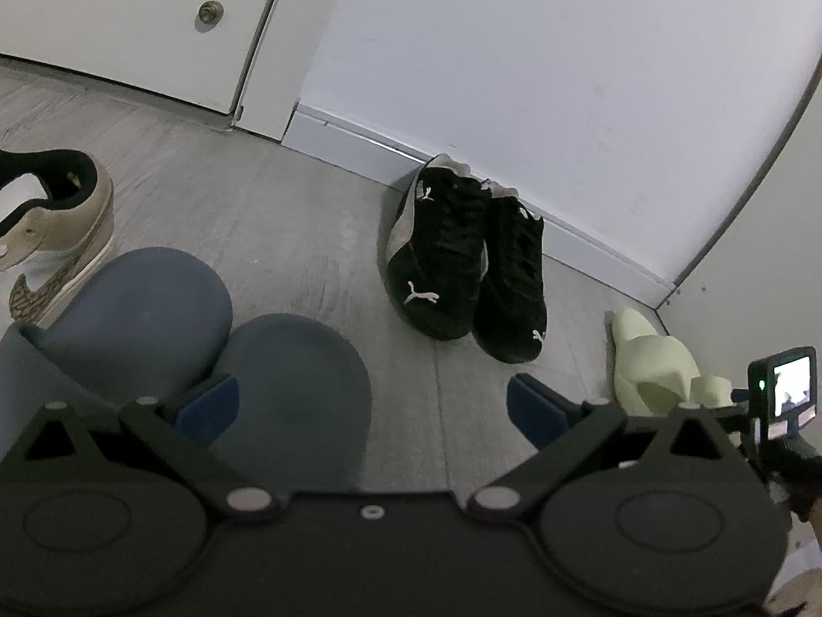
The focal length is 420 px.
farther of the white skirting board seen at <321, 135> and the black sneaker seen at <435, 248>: the white skirting board
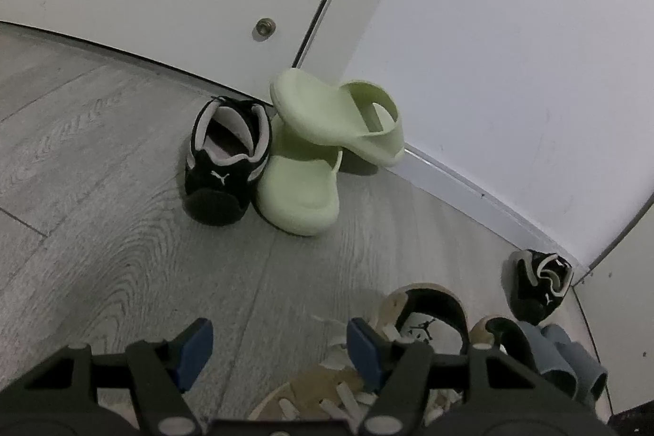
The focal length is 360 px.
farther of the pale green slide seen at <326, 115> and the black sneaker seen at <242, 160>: the pale green slide
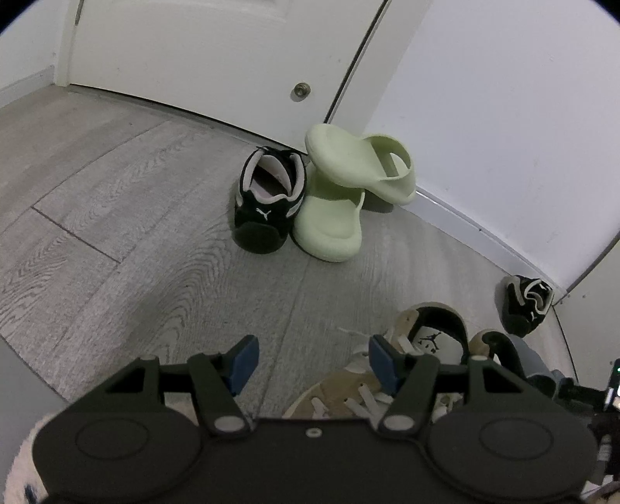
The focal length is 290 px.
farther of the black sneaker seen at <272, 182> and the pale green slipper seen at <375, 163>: the pale green slipper
